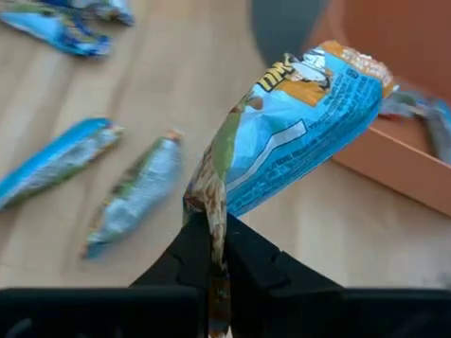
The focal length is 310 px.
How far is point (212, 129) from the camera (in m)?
0.30
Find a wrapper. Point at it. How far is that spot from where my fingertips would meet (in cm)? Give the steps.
Where the fingertips would meet: at (212, 225), depth ≈ 10.9 cm
Wrapper: at (93, 135), depth ≈ 25.9 cm
Forward = object depth - fingertip depth = 25.9 - 10.9 = 15.0 cm
Right of the fingertips ≈ -8.7 cm
Down from the fingertips ≈ -5.0 cm
Distance = √(forward² + right² + down²) = √(15.0² + (-8.7)² + (-5.0)²) = 18.0 cm
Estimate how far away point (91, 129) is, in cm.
26.0
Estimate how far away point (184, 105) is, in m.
0.31
